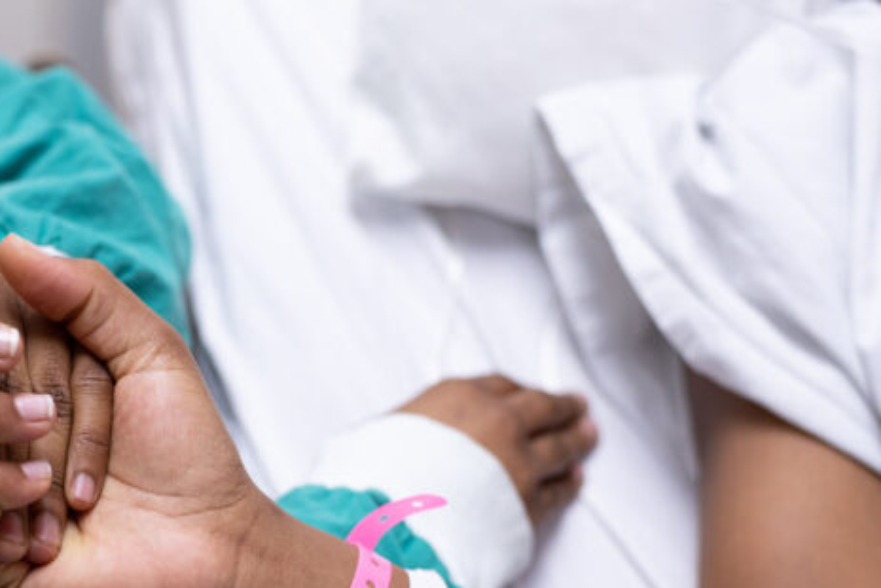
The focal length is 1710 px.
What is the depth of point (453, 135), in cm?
65.6
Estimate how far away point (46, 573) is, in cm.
42.8
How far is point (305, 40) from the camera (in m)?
0.72
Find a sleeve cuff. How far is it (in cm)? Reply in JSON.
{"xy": [451, 475], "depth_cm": 55.1}
